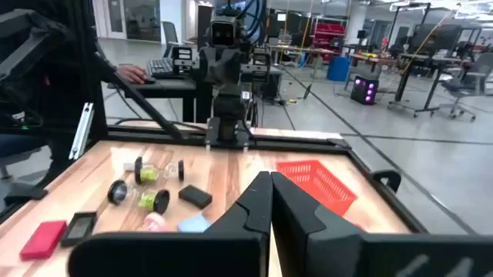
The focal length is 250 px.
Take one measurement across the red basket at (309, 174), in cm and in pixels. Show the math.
True span ≈ 15.7 cm
Edges: (292, 161), (350, 205)
Span in pixels = √((350 − 292)² + (205 − 161)²) = 73 px
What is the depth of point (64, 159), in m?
0.620
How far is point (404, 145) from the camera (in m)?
3.260
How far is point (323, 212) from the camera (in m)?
0.068
